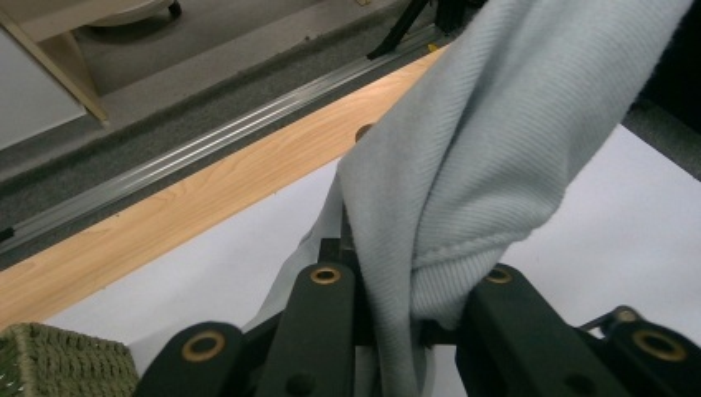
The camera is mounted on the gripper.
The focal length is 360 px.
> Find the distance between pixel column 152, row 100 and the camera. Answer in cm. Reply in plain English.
The image puts pixel column 152, row 100 at a depth of 133.4 cm.
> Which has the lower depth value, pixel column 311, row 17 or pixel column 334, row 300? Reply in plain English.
In this photo, of pixel column 311, row 17 and pixel column 334, row 300, the one closer to the camera is pixel column 334, row 300.
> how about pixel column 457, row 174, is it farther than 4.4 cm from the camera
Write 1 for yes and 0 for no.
1
